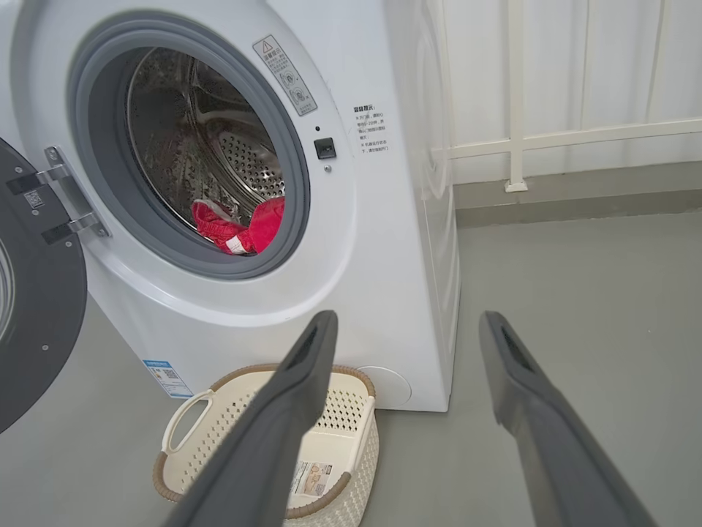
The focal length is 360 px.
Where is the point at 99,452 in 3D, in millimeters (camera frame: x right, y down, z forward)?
(-505, 380, 740)

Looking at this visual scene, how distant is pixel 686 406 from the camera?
1.599 feet

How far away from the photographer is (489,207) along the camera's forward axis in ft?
3.869

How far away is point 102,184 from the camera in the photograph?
1.828 ft

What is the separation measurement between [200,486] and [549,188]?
1.362 meters

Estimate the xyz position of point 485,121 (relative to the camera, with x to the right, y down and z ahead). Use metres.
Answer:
(0.464, -0.496, 1.241)

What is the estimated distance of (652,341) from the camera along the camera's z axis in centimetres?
61.2

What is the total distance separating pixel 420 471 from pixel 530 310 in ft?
1.491

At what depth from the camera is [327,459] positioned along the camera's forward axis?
1.936ft

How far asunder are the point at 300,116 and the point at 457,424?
1.712 feet

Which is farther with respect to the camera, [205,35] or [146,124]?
[146,124]

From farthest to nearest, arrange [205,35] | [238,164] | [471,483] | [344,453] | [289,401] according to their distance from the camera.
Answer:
[238,164] > [344,453] > [471,483] > [205,35] > [289,401]

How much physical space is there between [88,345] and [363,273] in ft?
3.443

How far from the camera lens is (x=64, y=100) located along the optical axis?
1.653 ft

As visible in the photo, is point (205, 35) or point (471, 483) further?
point (471, 483)

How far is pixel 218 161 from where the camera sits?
910mm

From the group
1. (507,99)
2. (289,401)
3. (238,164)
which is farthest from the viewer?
(507,99)

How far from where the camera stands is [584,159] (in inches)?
48.37

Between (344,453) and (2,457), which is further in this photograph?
(2,457)

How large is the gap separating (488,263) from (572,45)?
28.50 inches

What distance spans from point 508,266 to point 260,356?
696 millimetres

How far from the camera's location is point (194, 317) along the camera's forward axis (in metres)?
0.622

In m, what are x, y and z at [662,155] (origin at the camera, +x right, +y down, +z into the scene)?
(1.075, -0.382, 1.137)
